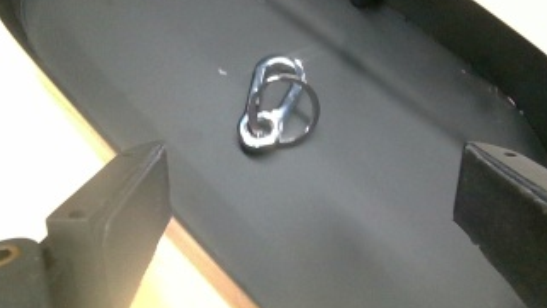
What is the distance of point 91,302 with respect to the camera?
67 mm

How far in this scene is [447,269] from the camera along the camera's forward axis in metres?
0.146

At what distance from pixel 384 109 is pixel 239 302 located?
0.104 m

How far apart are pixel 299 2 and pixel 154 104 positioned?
3.64 inches

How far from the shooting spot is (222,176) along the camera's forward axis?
15.4 centimetres

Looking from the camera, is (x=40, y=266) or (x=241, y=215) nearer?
(x=40, y=266)

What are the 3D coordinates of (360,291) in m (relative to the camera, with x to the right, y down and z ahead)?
(0.033, 0.052, 0.141)

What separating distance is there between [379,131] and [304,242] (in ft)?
0.199

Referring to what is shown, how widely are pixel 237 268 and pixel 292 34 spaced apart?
11.4 centimetres

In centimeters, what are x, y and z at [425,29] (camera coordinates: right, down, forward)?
(7.9, -6.5, 18.8)

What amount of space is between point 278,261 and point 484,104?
0.405ft

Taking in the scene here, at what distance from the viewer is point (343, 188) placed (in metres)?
0.155

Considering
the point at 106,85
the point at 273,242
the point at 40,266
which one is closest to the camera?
the point at 40,266

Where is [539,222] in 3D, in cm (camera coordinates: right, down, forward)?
(5.1, 1.3, 7.0)

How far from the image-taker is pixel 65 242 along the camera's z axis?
6.5 centimetres

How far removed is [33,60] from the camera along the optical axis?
0.159m

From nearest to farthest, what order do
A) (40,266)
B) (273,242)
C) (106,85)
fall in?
(40,266) → (273,242) → (106,85)

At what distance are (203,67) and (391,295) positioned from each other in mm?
126

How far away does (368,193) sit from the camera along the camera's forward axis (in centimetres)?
15.5

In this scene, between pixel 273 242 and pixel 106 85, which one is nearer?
pixel 273 242

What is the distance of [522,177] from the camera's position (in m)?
0.076

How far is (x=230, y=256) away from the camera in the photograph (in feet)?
0.469

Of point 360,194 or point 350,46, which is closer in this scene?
point 360,194
